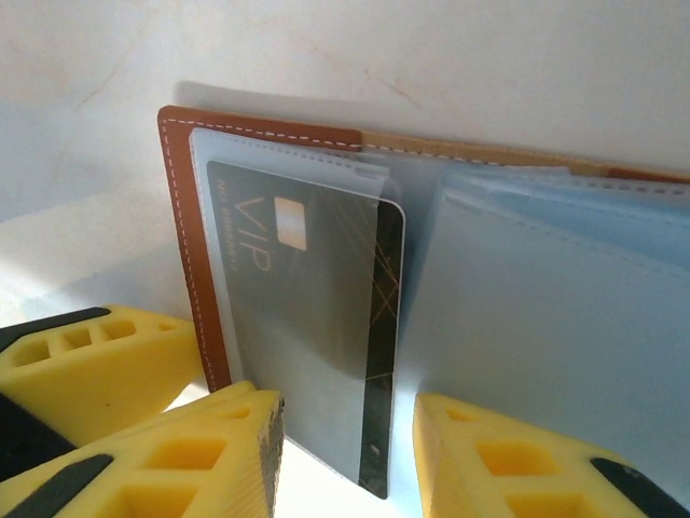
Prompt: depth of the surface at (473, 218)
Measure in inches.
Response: 2.9 in

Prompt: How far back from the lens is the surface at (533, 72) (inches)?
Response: 2.7 in

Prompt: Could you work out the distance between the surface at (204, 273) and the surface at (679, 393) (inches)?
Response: 4.4 in

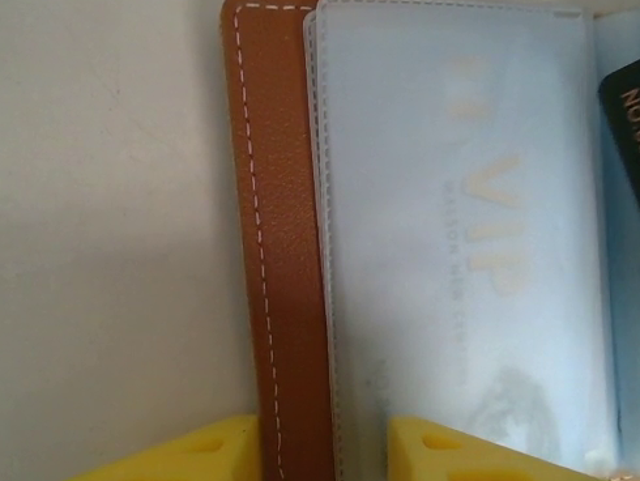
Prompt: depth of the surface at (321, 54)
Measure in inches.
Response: 3.5 in

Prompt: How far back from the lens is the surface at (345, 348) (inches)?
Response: 3.6 in

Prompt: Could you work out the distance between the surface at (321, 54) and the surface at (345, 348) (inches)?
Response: 2.0 in

